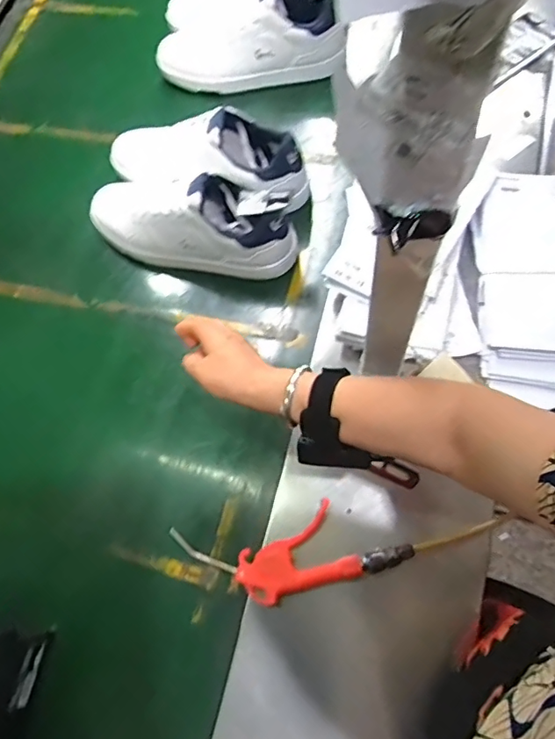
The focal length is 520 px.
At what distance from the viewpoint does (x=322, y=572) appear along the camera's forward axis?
0.546m

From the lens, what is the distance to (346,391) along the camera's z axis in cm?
42.6

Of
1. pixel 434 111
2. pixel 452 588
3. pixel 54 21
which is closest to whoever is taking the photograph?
pixel 434 111

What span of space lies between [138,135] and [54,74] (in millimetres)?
284

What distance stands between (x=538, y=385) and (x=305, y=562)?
0.333 m

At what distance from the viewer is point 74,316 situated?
0.737m

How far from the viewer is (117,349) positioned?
71.7 cm

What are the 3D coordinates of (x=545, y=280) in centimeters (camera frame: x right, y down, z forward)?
(33.9, -11.3, 65.9)

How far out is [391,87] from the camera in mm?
219

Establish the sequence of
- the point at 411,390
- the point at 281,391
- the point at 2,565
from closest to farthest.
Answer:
1. the point at 411,390
2. the point at 281,391
3. the point at 2,565

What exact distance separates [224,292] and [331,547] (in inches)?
15.06

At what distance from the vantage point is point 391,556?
540 mm

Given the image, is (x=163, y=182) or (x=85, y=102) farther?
(x=85, y=102)

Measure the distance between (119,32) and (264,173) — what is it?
1.567 ft

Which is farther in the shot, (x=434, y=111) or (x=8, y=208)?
(x=8, y=208)

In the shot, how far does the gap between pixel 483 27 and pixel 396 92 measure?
0.152 feet

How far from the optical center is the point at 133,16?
3.072ft

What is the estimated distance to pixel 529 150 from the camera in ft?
2.309

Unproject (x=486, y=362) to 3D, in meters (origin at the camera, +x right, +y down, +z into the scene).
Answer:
(0.245, -0.008, 0.612)

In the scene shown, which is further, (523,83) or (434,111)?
(523,83)

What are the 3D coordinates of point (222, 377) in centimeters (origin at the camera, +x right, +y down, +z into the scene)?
(-5.0, 0.8, 47.7)

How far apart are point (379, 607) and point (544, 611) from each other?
0.354m

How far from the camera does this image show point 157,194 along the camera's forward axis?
697mm
